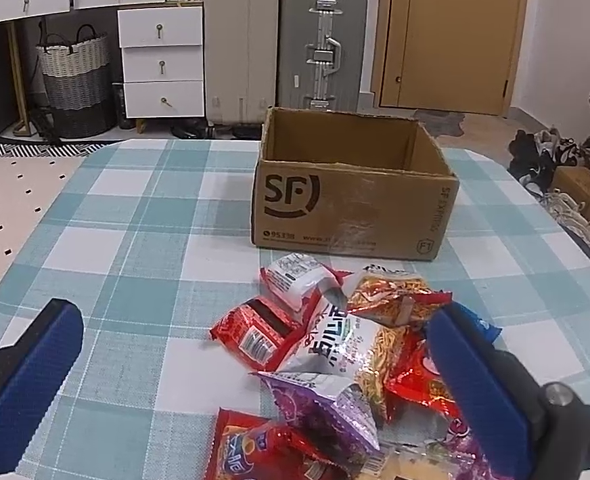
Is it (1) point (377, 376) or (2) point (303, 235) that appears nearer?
(1) point (377, 376)

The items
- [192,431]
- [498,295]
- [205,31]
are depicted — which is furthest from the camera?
[205,31]

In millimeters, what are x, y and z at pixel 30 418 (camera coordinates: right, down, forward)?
(-59, 44, 76)

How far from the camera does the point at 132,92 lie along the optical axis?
6.354 ft

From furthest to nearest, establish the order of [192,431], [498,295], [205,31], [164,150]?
[205,31], [164,150], [498,295], [192,431]

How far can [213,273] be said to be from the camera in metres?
0.47

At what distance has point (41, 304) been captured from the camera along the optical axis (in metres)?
0.39

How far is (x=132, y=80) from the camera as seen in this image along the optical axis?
1899 mm

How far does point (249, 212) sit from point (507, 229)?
0.41 metres

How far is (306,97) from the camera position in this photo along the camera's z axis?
2.02m

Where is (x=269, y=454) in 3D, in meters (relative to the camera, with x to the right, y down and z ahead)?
(-0.013, 0.138, 0.240)

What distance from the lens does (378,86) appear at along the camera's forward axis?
2667 mm

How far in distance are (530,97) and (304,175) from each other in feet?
10.11

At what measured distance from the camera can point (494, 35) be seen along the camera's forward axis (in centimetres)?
251.1

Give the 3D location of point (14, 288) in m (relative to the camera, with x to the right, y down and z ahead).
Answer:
(-0.322, 0.067, 0.403)

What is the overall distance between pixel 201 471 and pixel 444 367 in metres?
0.25

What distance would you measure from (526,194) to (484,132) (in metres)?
2.11

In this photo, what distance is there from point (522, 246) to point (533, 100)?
279.6 centimetres

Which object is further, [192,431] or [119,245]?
[119,245]

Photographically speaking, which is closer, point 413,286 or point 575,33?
point 413,286

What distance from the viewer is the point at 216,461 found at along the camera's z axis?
266mm

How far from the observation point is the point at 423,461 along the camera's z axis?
0.923 ft

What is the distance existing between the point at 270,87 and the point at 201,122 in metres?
0.44
